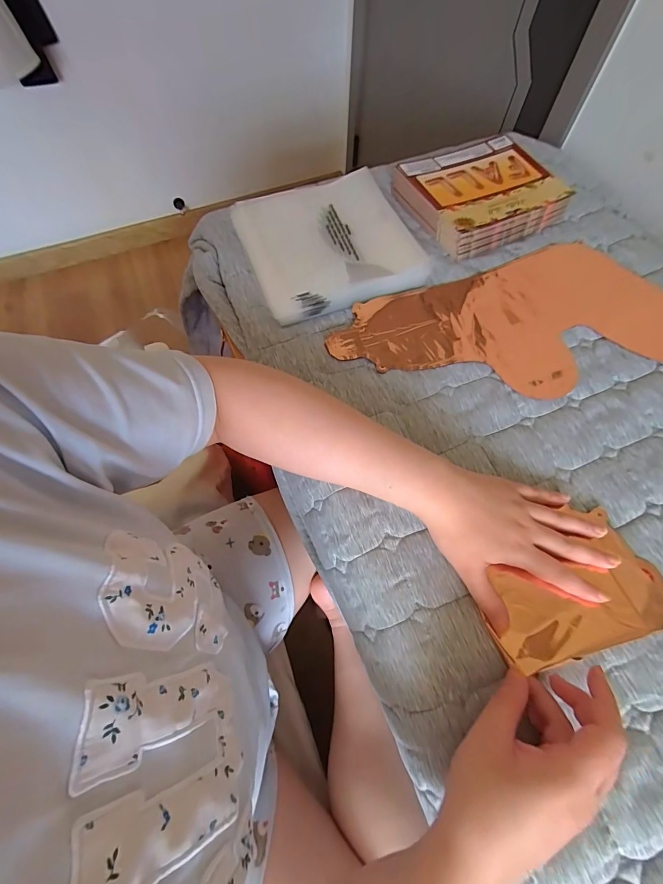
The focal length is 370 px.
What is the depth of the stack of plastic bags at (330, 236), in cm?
51.0
